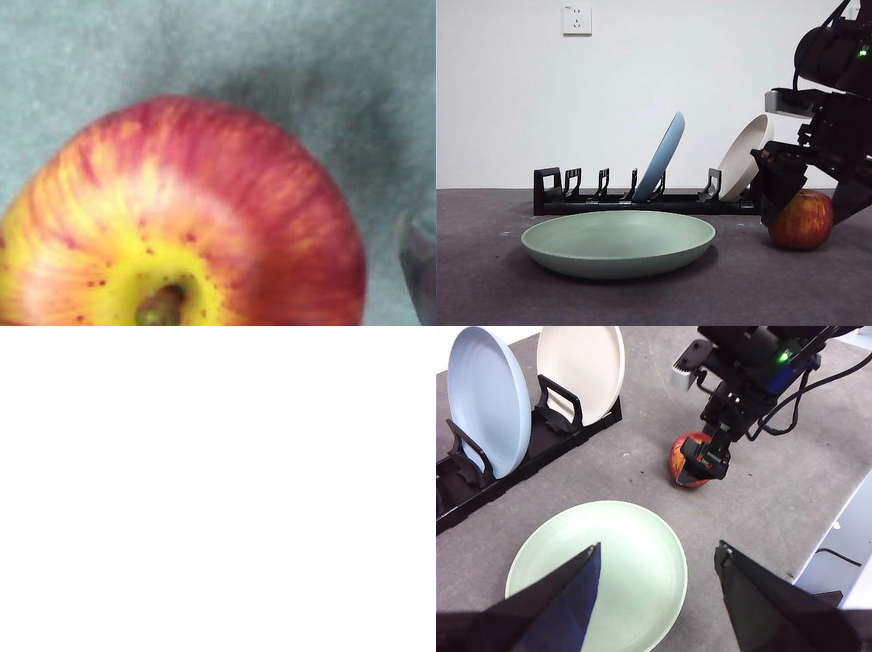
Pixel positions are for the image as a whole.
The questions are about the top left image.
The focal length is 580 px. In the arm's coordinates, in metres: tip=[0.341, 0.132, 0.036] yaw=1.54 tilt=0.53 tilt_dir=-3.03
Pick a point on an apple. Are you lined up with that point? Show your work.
Apple: pixel (173, 261)
Spot straight below the gripper: (201, 229)
Offset right in the image ≈ -0.002 m
Offset up in the image ≈ -0.004 m
Image right, in the arm's axes = (cos(yaw), sin(yaw)) = (cos(1.54), sin(1.54)) = (0.031, 1.000)
Image up, in the arm's axes = (-sin(yaw), cos(yaw)) = (-1.000, 0.031)
Move = offset right * image right + offset up * image up = -0.002 * (0.031, 1.000) + (-0.004) * (-1.000, 0.031) = (0.004, -0.002) m
New position = tip + move = (0.341, 0.132) + (0.004, -0.002) = (0.345, 0.130) m
Distance to move = sqrt(0.004^2 + (-0.002)^2) = 0.004 m
Lined up (within 0.02 m)? 0.004 < 0.02, so yes
